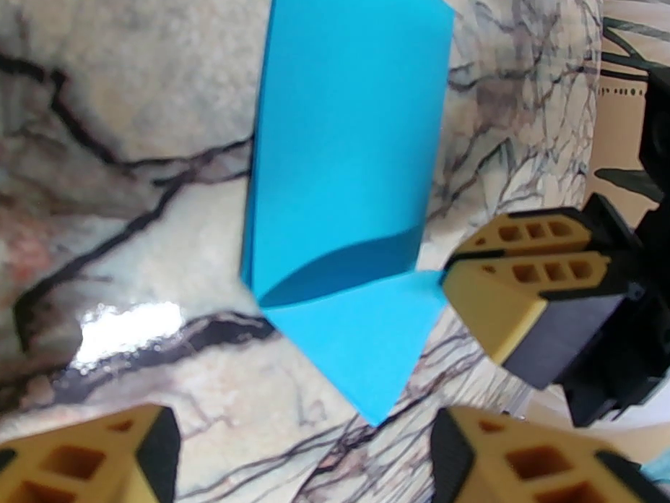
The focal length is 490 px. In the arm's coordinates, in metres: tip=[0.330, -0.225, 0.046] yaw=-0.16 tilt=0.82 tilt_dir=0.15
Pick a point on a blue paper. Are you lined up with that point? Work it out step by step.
Blue paper: at (358, 40)
Going straight down, the gripper lands at: (171, 339)
Error right in the image ≈ 0.071 m
Error up in the image ≈ 0.077 m
Image right, in the arm's axes = (cos(yaw), sin(yaw)) = (cos(-0.16), sin(-0.16)) = (0.987, -0.159)
Image up, in the arm's axes = (-sin(yaw), cos(yaw)) = (0.159, 0.987)
Move = error right × image right + error up × image up = 0.071 × (0.987, -0.159) + 0.077 × (0.159, 0.987) = (0.082, 0.065) m
Target = tip + move = (0.330, -0.225) + (0.082, 0.065) = (0.412, -0.160) m
Length of the move = √(0.082² + 0.065²) = 0.105 m
Lined up (within 0.02 m)? 0.105 ≥ 0.02, so no
